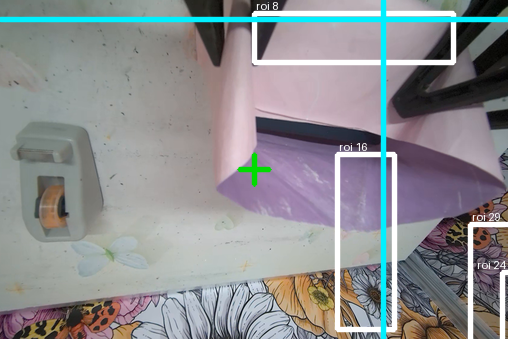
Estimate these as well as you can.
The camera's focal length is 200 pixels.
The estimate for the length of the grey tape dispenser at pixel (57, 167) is 12.2 cm.
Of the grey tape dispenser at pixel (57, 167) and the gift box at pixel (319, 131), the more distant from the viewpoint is the grey tape dispenser.
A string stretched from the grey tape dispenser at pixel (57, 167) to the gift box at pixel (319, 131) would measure 24.8 cm.
